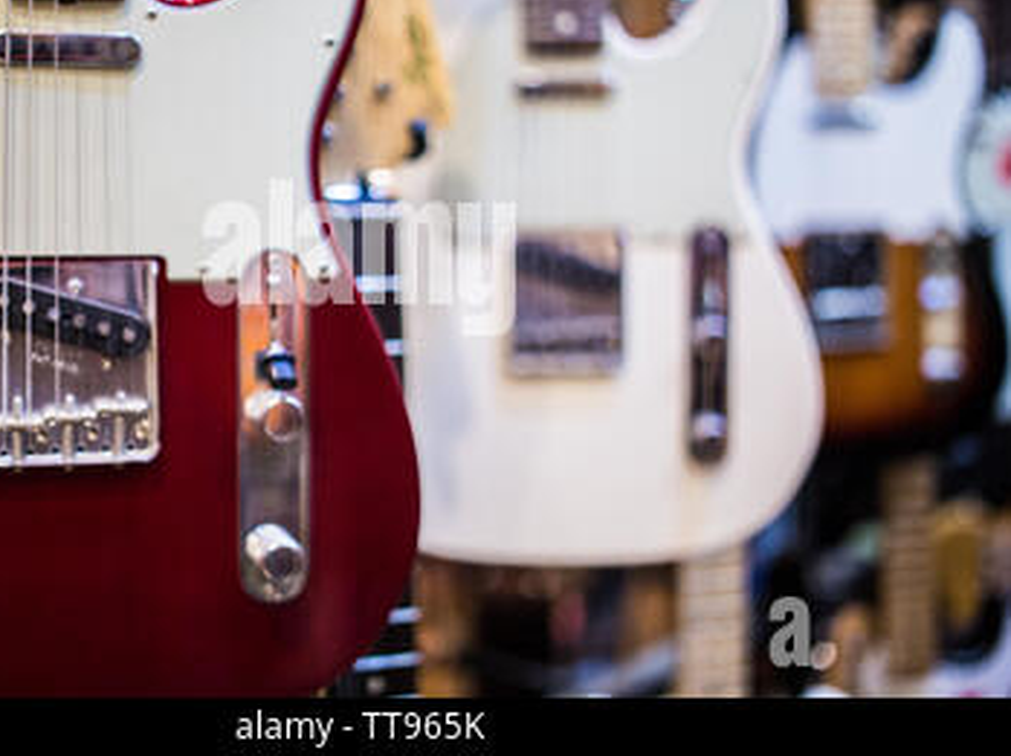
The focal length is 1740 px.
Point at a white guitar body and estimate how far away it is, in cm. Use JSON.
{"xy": [656, 207], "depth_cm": 100.4}
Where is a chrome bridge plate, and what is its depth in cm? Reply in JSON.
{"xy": [68, 363], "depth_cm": 84.4}
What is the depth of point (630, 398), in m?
1.003
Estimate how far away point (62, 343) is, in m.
0.844
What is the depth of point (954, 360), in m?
1.163
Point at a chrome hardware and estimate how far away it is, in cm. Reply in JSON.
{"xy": [273, 430], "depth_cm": 84.8}
